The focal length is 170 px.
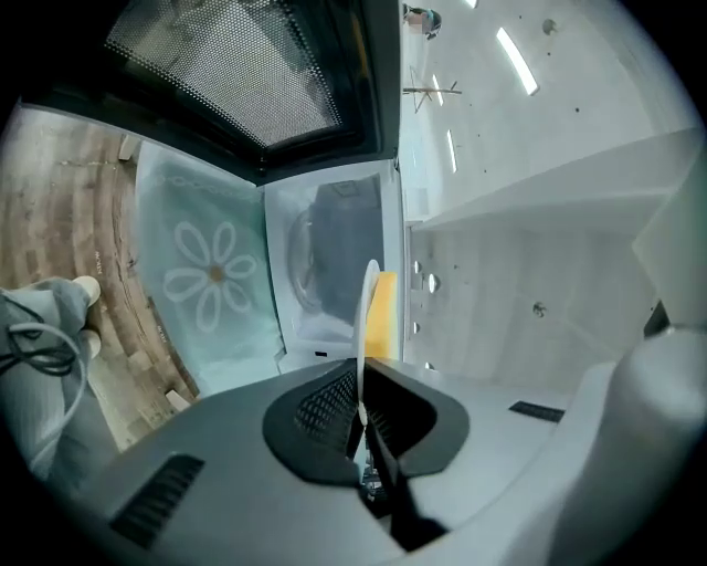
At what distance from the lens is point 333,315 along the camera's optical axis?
0.394m

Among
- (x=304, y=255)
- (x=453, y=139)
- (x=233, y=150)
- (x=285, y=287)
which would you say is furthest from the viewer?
(x=453, y=139)

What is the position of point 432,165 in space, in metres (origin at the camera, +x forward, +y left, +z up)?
(3.811, -2.152, 3.176)

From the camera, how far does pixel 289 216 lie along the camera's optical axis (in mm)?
287

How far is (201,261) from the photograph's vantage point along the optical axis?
166 millimetres

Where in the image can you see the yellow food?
[382,315]

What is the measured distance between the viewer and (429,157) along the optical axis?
376.3cm

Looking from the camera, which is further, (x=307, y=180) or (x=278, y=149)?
(x=307, y=180)

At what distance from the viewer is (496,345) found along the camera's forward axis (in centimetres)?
263.9

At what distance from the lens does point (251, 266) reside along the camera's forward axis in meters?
0.252

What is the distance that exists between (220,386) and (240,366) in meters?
0.044

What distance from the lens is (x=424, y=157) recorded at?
3719 millimetres

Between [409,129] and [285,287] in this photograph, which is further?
[409,129]

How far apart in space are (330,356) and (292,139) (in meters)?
0.336

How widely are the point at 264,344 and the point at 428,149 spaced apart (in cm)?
551.9

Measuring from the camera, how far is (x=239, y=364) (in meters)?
0.212

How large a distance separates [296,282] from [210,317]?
0.161 meters

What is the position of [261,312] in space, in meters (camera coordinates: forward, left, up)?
(0.271, 0.165, -0.057)
